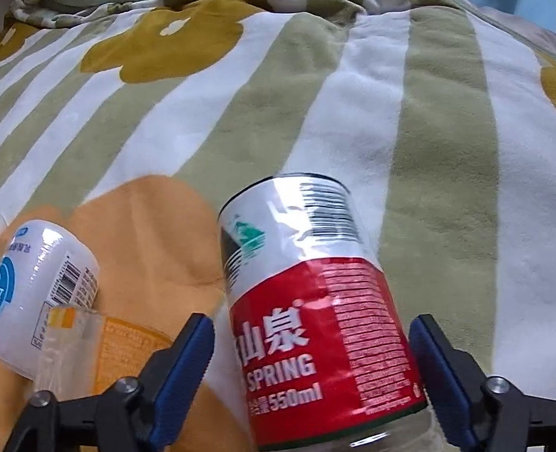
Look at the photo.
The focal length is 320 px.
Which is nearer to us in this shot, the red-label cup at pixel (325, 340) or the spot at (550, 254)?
red-label cup at pixel (325, 340)

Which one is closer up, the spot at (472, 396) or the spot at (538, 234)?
spot at (472, 396)

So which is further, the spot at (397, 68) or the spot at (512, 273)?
spot at (397, 68)

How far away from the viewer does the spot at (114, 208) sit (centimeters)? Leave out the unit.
20.5

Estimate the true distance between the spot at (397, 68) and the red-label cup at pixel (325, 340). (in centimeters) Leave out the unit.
25.8

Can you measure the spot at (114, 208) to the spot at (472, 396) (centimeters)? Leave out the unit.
22.2

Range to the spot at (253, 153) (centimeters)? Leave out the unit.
22.0

